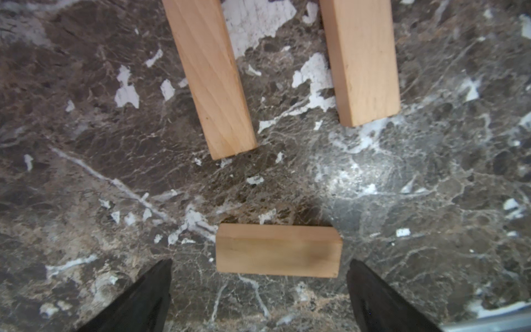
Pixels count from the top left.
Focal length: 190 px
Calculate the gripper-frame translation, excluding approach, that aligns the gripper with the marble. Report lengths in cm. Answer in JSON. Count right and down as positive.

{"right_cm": 10.2, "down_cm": -3.5}

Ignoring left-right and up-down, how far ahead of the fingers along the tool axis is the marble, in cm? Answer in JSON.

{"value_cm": 3.5}

